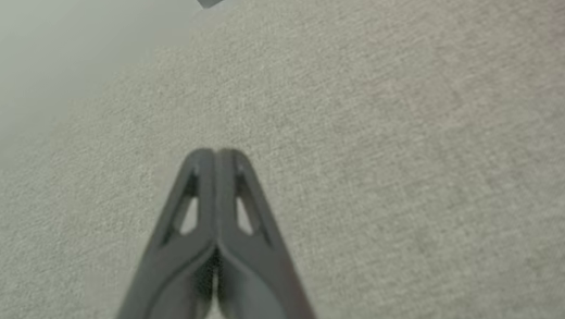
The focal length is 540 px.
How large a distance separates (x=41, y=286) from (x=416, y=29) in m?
0.214

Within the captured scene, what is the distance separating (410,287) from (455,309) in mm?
15

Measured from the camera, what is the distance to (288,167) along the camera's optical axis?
222mm

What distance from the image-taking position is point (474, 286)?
158mm

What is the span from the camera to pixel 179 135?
28.1 centimetres

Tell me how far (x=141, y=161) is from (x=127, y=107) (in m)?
0.076

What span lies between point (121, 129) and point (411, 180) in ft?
0.656

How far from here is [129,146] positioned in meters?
0.304

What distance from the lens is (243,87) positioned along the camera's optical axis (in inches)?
11.10

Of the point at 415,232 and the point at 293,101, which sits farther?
the point at 293,101

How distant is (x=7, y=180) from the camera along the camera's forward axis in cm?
36.9

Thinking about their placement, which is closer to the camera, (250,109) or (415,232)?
(415,232)

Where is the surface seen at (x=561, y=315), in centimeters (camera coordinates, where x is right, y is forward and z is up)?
(7.0, 14.4, -3.9)

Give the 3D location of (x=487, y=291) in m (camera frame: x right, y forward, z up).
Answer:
(0.056, 0.156, -0.036)

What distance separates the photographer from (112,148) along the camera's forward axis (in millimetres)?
312

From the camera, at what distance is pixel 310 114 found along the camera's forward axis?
0.237m

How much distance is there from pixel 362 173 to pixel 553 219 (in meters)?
0.064

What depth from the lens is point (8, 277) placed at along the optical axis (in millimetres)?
275

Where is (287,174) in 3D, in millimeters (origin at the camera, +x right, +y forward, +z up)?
(1, 220, -6)
